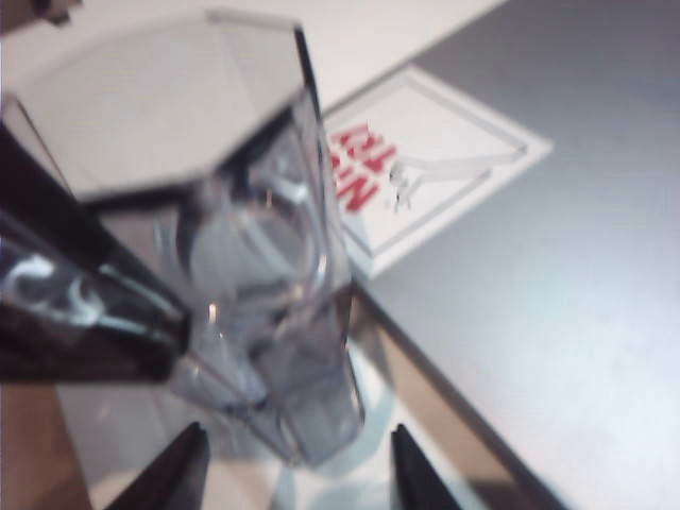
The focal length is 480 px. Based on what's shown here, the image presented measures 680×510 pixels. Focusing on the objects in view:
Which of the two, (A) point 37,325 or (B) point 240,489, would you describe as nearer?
(A) point 37,325

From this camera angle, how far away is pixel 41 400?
0.627ft

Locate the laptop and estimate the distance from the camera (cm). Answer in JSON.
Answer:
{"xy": [575, 266], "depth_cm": 15.7}

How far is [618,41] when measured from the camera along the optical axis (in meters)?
0.22

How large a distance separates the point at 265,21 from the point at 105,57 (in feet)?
0.41

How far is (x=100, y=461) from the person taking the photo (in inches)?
6.72

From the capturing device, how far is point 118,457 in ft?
0.56

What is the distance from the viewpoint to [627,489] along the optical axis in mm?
118

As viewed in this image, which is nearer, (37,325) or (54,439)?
(37,325)

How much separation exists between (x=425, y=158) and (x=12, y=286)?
16.7 centimetres

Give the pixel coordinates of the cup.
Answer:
(266, 266)

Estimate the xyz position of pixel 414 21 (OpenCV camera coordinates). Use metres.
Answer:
(0.044, -0.148, 0.310)

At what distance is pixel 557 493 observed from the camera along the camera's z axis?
4.78 inches

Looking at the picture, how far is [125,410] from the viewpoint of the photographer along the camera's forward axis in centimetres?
18.1

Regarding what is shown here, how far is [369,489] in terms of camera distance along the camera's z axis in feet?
0.49

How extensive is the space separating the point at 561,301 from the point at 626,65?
0.13 metres

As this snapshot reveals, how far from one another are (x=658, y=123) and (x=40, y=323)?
0.21 metres

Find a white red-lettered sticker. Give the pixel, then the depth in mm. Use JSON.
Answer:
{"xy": [425, 171], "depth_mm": 197}

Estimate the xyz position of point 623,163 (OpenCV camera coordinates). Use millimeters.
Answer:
(102, -33, 178)
